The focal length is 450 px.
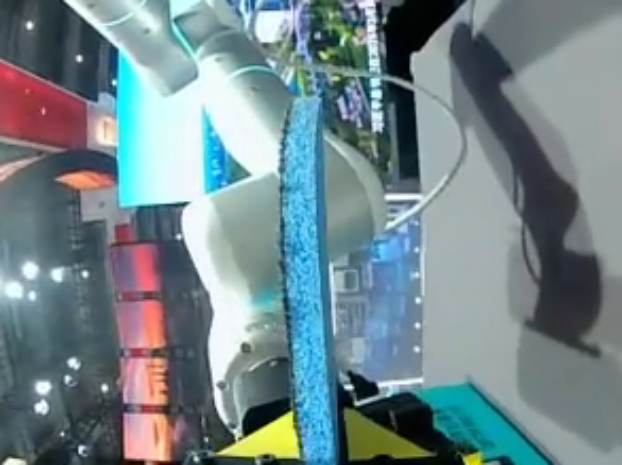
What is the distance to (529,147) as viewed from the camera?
476 mm

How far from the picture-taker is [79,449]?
5.540m

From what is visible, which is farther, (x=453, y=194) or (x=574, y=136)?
(x=453, y=194)

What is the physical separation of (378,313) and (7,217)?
4443 mm

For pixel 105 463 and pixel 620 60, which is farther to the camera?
pixel 105 463

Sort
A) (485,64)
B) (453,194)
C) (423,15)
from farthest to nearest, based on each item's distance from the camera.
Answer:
(423,15), (453,194), (485,64)

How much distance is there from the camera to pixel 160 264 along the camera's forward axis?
20.254 ft

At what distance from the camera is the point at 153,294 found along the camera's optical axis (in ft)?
20.272

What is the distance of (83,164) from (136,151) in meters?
4.528

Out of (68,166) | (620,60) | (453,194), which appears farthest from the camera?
(68,166)

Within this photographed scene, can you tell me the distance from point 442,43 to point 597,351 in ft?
1.907

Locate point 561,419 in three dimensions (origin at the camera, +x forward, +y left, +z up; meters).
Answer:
(0.411, -0.275, -0.207)

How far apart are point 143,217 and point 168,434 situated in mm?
3294

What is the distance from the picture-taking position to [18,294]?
4727 mm

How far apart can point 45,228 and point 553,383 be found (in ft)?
20.313

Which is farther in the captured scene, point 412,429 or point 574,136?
point 574,136

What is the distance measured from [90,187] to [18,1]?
3036 mm

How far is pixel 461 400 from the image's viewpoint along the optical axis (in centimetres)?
61.9

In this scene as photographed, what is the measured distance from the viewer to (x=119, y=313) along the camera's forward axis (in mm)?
6130

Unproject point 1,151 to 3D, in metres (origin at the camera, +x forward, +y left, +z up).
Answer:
(4.476, 3.795, 1.007)

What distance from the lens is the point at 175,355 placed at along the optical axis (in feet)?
20.404

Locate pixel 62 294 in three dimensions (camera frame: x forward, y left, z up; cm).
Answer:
(562.6, 352.4, -82.9)

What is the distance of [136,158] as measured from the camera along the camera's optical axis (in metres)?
2.112
